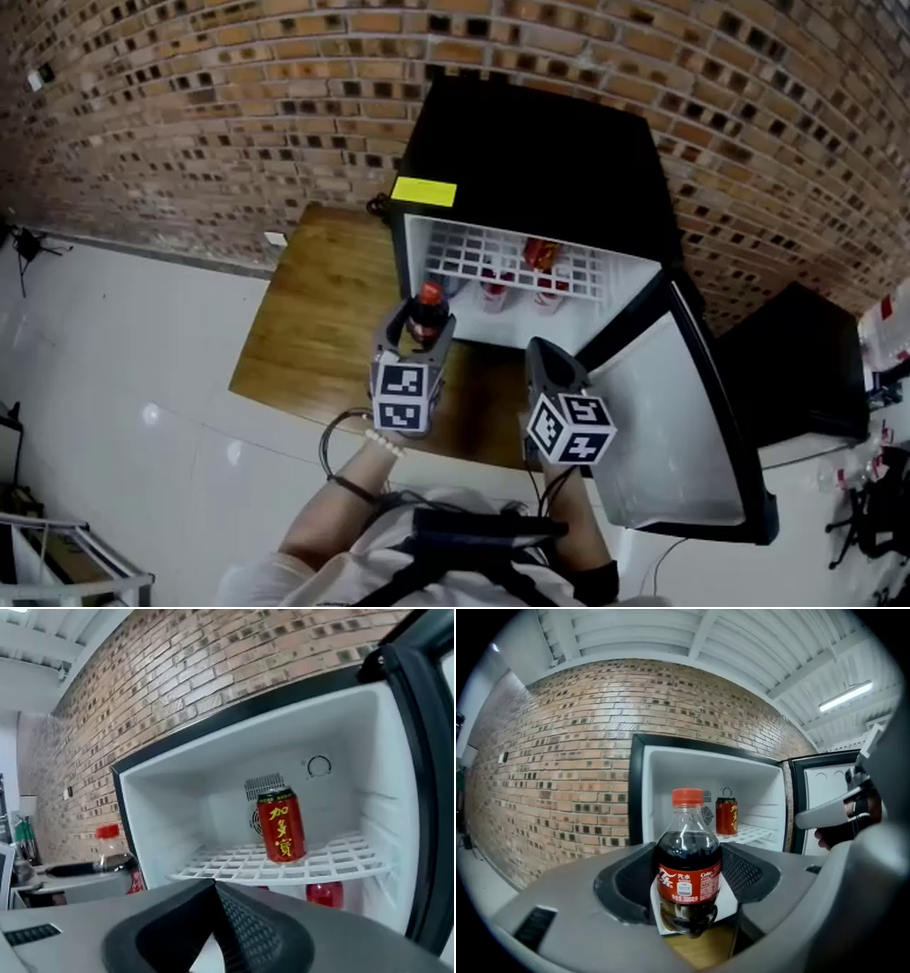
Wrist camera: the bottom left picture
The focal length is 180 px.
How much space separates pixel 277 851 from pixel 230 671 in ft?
2.147

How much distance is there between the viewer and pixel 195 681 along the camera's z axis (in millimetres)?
665

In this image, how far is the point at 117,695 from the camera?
2.876ft

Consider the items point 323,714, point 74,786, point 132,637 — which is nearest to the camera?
point 323,714

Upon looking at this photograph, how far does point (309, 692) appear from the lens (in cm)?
14.8

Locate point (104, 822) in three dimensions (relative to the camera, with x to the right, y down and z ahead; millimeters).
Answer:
(-847, 219, 1065)

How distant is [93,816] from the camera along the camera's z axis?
1.134m

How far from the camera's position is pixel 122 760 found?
0.883ft

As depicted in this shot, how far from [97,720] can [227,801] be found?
1.151 metres

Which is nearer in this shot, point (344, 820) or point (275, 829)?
point (275, 829)

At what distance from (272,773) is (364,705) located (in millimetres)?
240

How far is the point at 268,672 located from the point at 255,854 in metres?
0.587

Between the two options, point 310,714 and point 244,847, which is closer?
point 310,714

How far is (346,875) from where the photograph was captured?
18.4 cm

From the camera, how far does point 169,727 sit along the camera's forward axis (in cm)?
74.6

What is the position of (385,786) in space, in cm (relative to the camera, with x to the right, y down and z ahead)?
(17.5, -0.6, 15.9)

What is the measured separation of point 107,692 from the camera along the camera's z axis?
0.916 m

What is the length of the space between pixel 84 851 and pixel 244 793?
5.568ft

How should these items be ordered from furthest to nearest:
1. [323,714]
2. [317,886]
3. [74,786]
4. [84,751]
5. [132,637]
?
1. [74,786]
2. [84,751]
3. [132,637]
4. [317,886]
5. [323,714]

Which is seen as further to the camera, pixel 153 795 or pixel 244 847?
pixel 244 847

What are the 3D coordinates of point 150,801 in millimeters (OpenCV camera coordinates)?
(-145, 20, 317)

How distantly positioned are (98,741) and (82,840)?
0.939m

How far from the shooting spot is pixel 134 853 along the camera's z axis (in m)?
0.282
